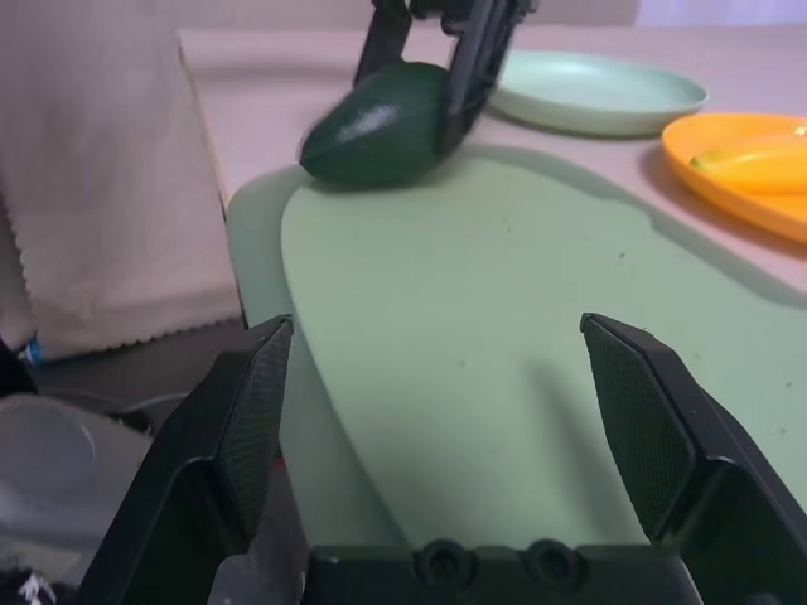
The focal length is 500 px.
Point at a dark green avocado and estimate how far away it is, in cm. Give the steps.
Location: (376, 139)
Edges: (319, 122), (438, 126)
Span in the image = √((438 − 319)² + (126 − 122)²) = 119 px
True span ≈ 6.0 cm
Distance from the camera = focal length × true span / span in the image = 500 × 6.0 / 119 = 25.2 cm
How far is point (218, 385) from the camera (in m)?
0.094
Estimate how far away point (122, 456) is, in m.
0.339
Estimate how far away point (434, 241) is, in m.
0.227
